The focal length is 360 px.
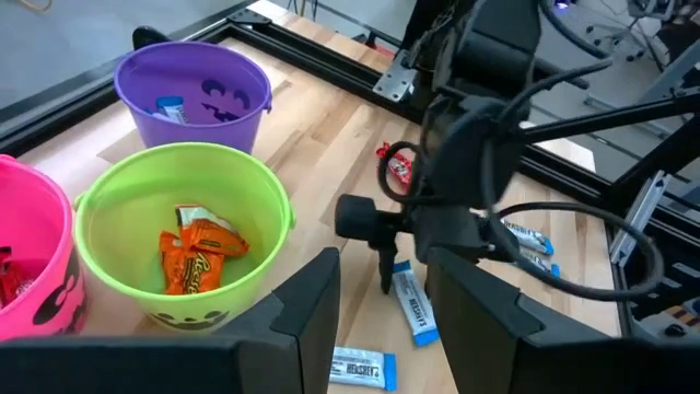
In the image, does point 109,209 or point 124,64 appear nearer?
point 109,209

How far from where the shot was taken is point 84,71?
1697 millimetres

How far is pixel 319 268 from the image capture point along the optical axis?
0.292ft

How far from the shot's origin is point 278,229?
30.5cm

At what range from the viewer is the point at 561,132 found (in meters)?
0.555

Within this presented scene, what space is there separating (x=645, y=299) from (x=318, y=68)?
743mm

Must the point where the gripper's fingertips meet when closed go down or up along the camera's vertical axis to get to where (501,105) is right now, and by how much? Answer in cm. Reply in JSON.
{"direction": "up", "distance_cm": 8.3}

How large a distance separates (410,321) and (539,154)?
433mm

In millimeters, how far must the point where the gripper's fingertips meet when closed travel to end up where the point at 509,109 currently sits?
175

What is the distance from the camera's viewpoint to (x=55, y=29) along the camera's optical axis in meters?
1.836

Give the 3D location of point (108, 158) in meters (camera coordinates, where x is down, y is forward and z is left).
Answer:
(-0.050, 0.411, 0.286)

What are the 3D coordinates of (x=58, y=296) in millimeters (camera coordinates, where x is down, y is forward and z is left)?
(65, 239, 201)

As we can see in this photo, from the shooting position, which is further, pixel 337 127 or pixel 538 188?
pixel 538 188

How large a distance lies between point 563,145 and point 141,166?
2.417 feet

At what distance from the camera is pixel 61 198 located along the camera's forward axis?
242mm

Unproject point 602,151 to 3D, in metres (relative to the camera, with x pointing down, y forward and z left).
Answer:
(-0.352, 2.529, -1.795)

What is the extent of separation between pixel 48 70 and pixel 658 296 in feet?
7.742

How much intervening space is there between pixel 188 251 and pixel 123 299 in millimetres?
73

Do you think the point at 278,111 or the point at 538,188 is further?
the point at 538,188

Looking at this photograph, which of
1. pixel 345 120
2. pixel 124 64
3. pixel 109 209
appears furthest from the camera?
pixel 345 120

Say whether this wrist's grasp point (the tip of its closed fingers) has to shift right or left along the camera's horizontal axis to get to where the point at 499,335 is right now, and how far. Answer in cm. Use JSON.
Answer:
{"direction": "right", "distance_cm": 1.7}

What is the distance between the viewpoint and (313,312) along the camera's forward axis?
2.65 inches

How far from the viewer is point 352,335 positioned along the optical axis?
0.355 meters

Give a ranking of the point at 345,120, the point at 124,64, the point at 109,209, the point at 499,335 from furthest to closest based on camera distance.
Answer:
the point at 345,120 > the point at 124,64 > the point at 109,209 > the point at 499,335

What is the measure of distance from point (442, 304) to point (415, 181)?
0.258 meters

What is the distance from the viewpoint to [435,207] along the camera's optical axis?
315 mm

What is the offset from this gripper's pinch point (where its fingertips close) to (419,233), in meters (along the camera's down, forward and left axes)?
(0.011, 0.208, -0.049)
